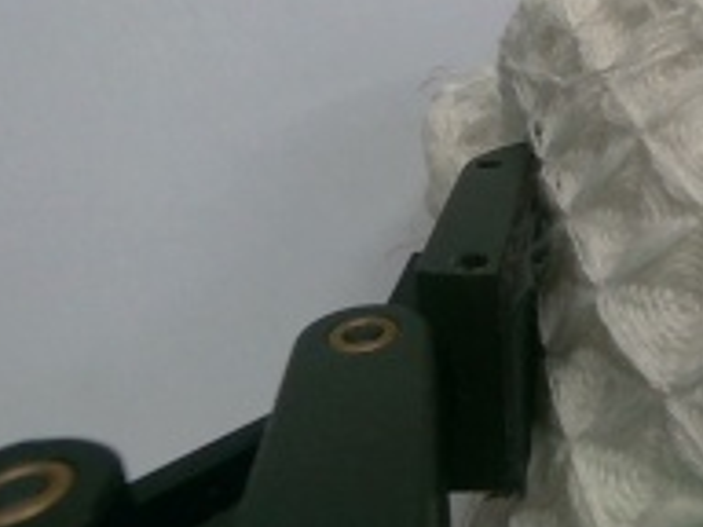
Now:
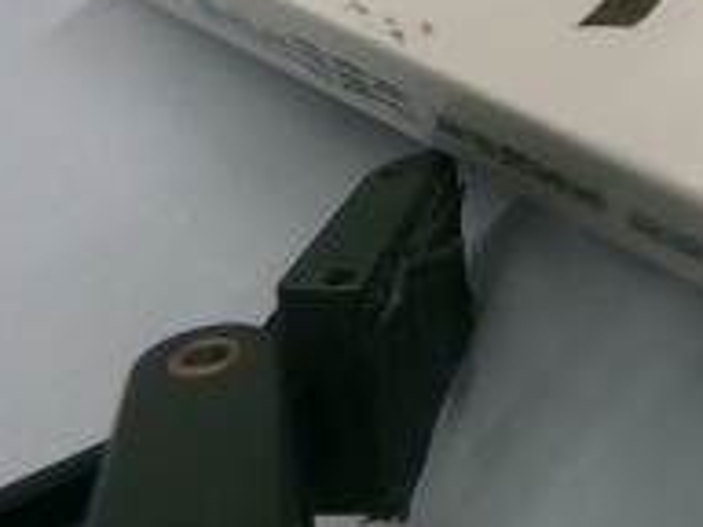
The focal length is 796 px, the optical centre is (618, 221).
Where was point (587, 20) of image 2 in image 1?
out of view
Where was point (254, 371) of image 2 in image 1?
on the gripper
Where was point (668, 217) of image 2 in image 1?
out of view
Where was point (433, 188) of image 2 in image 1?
on the gripper
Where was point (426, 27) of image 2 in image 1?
out of view
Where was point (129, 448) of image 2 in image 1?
on the gripper
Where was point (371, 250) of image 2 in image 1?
on the gripper
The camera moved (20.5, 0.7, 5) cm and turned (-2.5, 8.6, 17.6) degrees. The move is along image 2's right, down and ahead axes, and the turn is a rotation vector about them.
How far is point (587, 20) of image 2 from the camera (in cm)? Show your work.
In image 1: out of view, so can't triangulate
Depth by eye ≈ 8.8 cm
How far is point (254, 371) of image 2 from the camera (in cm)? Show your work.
In image 1: it moves with the camera, so can't triangulate
Depth by eye ≈ 6.5 cm
